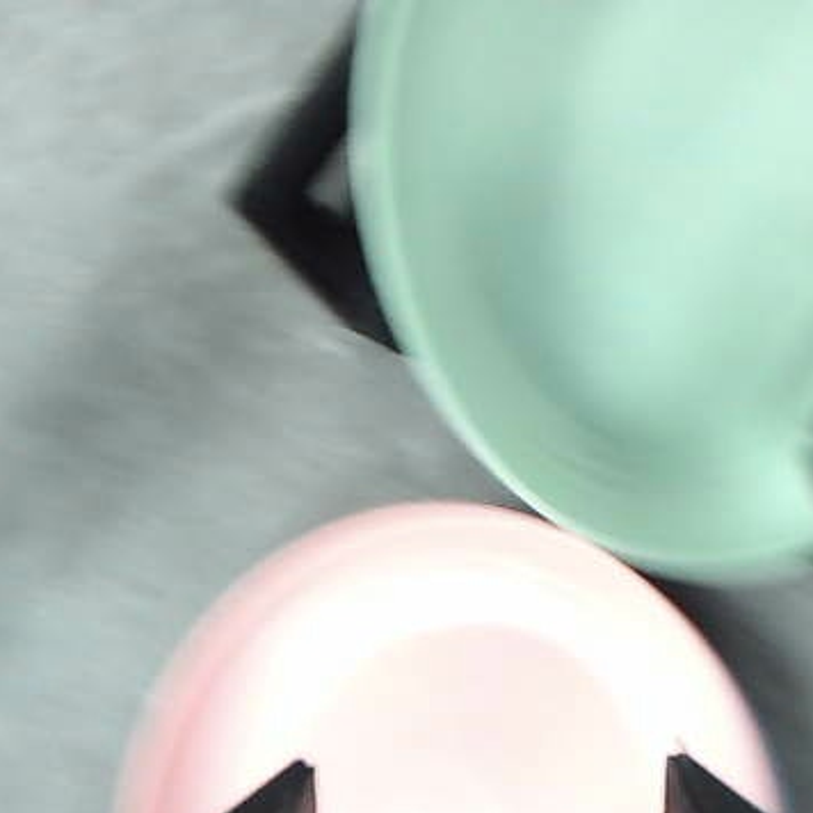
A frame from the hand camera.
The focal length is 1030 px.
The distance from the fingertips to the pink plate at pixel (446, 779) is 21.1 cm.
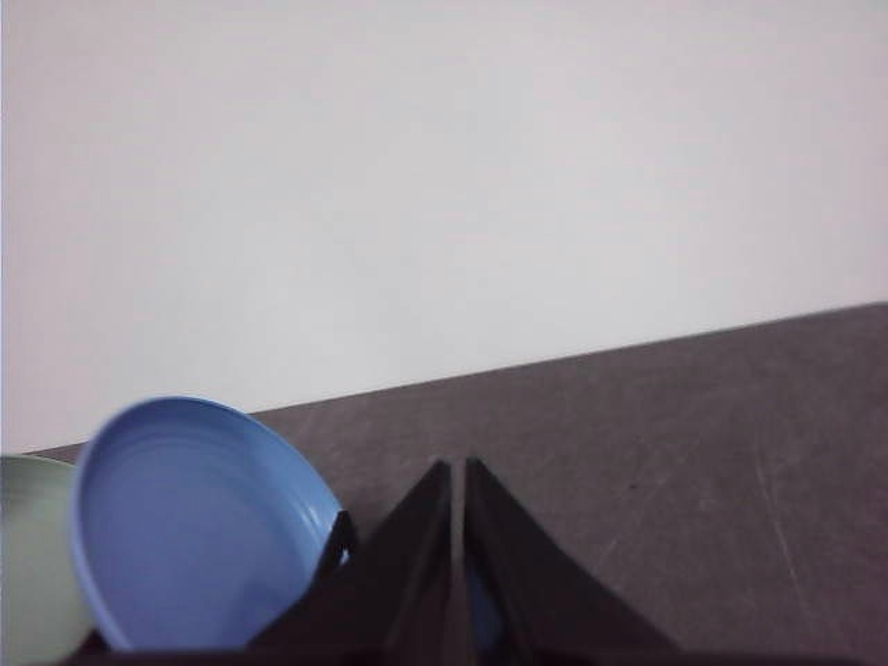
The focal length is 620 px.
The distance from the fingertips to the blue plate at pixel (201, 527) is 27.7 cm.
